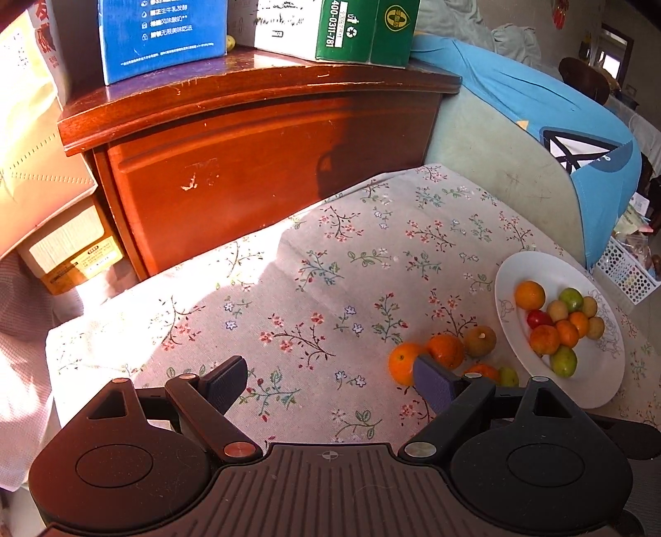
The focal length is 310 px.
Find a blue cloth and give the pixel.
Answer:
[537,103]

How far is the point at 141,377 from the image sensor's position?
196mm

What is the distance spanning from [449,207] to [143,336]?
0.387 meters

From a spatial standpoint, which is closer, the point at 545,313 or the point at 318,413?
the point at 318,413

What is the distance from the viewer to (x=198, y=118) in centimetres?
20.3

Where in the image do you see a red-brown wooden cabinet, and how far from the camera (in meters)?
(268,165), 0.286 meters

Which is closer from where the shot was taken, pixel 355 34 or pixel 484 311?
pixel 355 34

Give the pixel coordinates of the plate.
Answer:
(594, 384)

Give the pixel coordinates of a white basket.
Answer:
(624, 273)

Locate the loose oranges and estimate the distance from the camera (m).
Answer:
[400,363], 0.214 m

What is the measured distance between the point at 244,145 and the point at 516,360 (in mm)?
318

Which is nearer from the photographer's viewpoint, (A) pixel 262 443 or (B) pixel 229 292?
(A) pixel 262 443

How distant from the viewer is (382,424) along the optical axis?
203 mm

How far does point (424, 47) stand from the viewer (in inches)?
14.66

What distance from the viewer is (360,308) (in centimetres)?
26.9

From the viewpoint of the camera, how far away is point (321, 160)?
32.8cm

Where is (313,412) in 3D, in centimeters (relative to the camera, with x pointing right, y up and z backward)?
(-1.2, -8.9, -20.4)

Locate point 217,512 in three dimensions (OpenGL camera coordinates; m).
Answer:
(-0.019, -0.038, -0.039)

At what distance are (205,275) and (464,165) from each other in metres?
0.410

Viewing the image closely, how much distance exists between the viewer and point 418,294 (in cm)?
28.7

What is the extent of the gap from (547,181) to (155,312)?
0.496m

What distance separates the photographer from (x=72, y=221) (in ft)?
0.856
